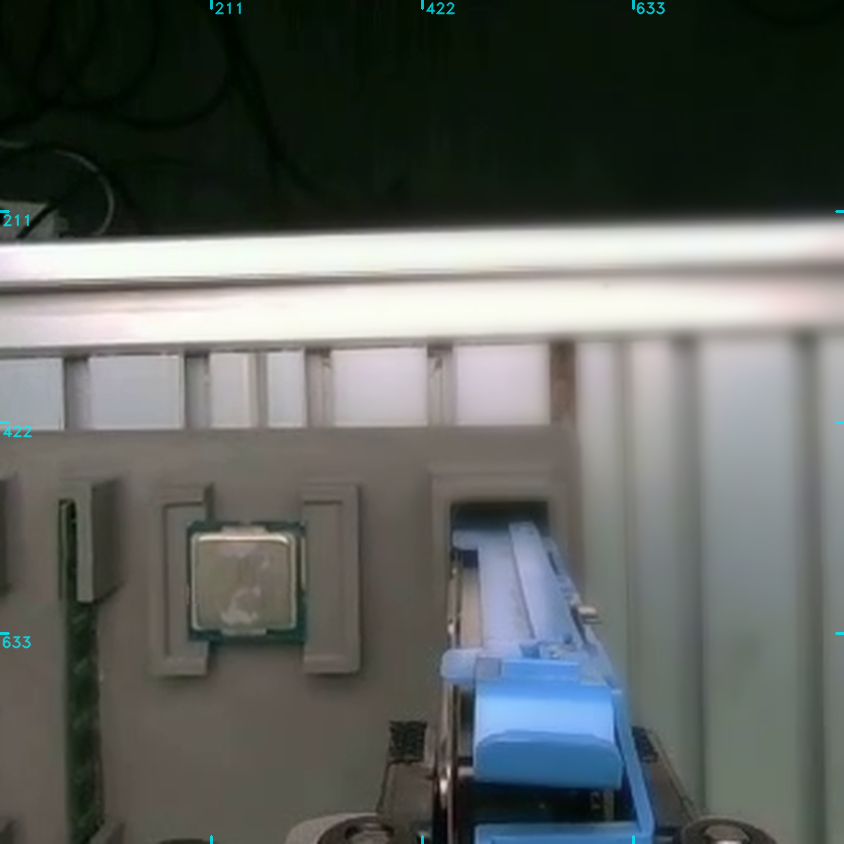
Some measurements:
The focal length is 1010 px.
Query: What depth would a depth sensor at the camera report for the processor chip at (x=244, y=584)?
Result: roughly 12.3 in
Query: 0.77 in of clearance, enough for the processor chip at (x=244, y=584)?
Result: no
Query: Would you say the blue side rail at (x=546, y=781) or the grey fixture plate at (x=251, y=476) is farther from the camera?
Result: the grey fixture plate
